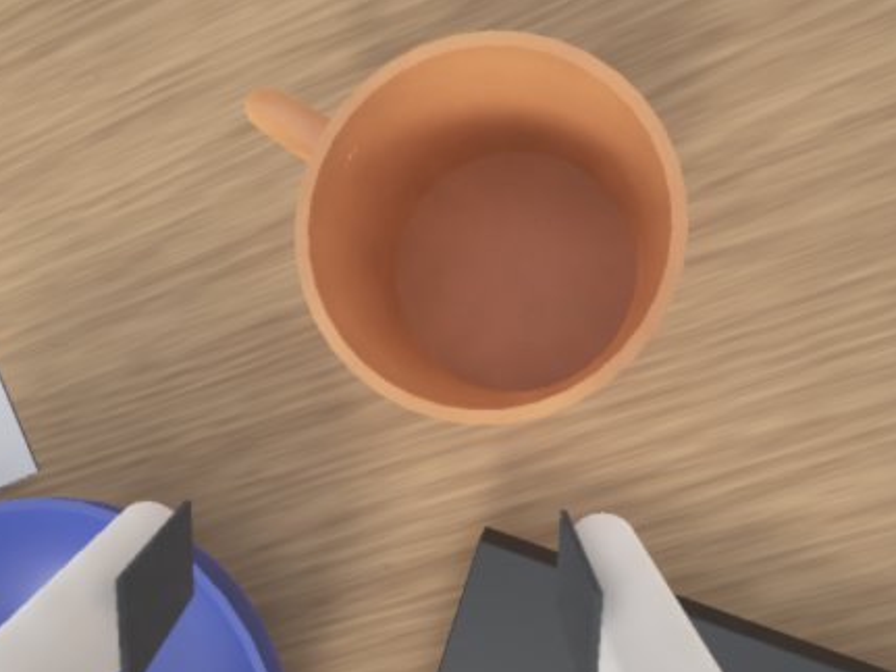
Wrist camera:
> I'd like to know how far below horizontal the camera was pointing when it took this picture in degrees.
81 deg.
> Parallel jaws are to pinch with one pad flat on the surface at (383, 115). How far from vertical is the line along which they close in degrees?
90 deg.
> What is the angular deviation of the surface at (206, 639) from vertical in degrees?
84 deg.
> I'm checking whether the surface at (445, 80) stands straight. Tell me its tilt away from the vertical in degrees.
0 deg.
